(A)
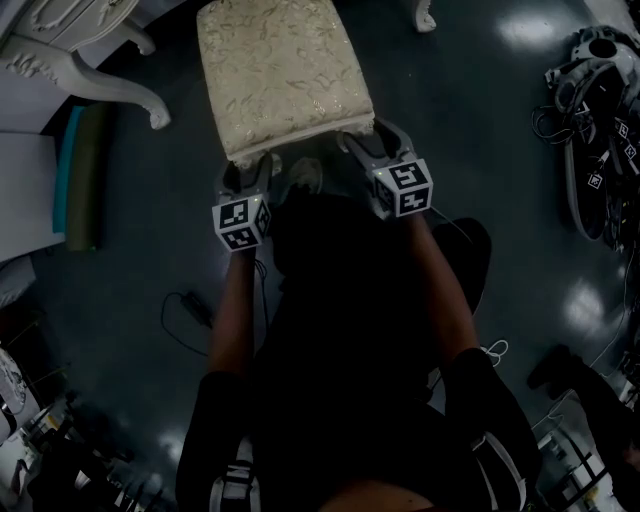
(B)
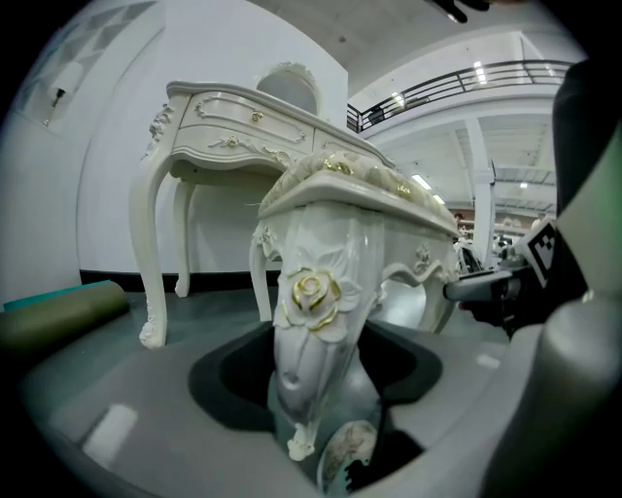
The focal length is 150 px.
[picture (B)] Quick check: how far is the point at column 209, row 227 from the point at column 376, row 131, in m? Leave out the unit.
3.53

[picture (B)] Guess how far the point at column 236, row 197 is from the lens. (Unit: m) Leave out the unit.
0.65

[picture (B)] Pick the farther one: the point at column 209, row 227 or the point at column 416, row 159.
point at column 416, row 159

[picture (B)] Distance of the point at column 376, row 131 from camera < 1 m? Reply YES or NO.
NO.

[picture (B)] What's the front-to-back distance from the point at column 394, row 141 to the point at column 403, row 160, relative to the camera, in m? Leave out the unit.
0.90

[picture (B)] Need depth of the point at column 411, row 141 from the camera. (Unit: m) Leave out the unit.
2.26

